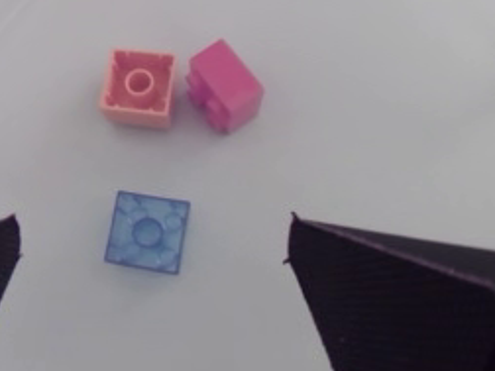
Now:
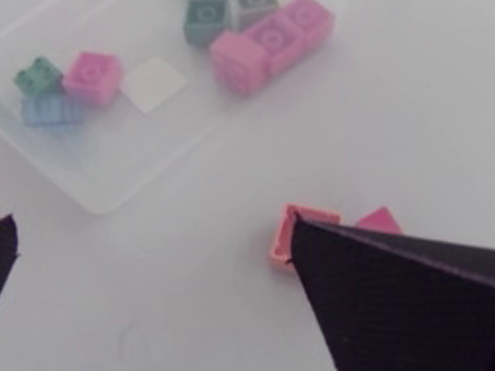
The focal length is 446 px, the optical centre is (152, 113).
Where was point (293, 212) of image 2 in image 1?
[122, 59]
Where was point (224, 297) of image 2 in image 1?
[64, 158]
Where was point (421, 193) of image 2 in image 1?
[271, 26]
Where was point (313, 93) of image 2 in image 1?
out of view
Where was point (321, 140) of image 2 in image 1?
out of view
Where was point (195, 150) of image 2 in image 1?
[24, 12]
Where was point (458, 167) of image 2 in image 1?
out of view
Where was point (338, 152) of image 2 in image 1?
out of view
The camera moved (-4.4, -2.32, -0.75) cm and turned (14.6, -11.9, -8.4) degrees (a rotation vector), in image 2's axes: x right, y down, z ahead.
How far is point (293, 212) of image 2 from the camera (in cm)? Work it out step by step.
Match in image 1: (122, 59)
Lens distortion: too large to triangulate
Depth by eye ≈ 21.9 cm
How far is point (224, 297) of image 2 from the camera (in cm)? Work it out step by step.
Match in image 1: (64, 158)
Lens distortion: too large to triangulate
Depth by eye ≈ 22.1 cm
